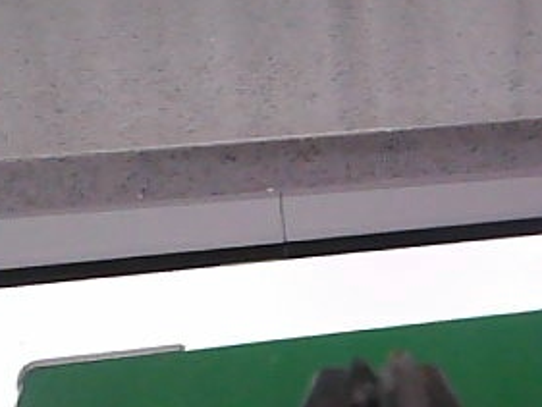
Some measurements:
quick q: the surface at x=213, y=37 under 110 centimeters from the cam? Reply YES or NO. YES
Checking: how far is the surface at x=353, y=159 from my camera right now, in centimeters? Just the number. 61.9
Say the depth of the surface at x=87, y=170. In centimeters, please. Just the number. 62.0
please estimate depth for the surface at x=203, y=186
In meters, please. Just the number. 0.628
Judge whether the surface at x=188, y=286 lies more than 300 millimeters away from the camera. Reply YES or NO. YES
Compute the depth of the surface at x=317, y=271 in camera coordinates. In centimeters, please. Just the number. 64.1
